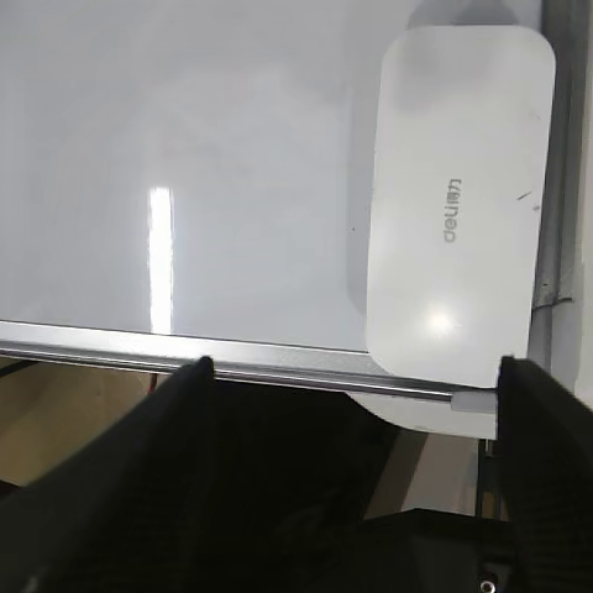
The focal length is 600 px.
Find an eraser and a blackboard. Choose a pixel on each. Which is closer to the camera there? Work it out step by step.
Eraser: pixel (458, 204), depth ≈ 22.0 cm
Blackboard: pixel (146, 161), depth ≈ 29.1 cm
Depths: 22.0 < 29.1
Closer: eraser
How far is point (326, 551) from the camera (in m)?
0.351
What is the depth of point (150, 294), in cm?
29.9
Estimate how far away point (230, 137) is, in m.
0.278
